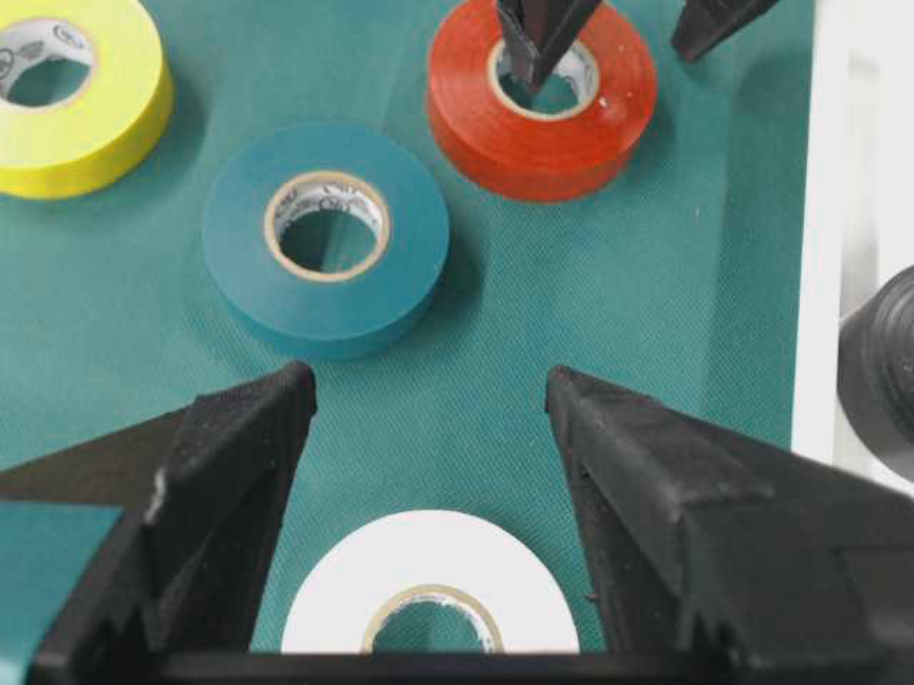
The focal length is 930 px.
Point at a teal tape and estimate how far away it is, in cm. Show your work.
Location: (350, 170)
Opposite edges: (243, 153), (414, 323)
Size in the image = √((414 − 243)² + (323 − 153)²) = 241 px
True size ≈ 7.3 cm
Depth = focal length × true size / size in the image = 930 × 7.3 / 241 = 28.2 cm
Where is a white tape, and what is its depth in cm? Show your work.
Location: (446, 557)
Opposite edges: (304, 582), (556, 582)
Size in the image = 556 − 304 = 252 px
True size ≈ 6.4 cm
Depth = focal length × true size / size in the image = 930 × 6.4 / 252 = 23.6 cm
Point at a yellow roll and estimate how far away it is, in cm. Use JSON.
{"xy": [67, 149], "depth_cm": 27.2}
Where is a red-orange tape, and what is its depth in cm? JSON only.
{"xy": [529, 157], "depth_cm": 28.4}
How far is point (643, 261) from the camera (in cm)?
29.6
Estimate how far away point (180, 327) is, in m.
0.275
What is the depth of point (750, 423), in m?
0.279
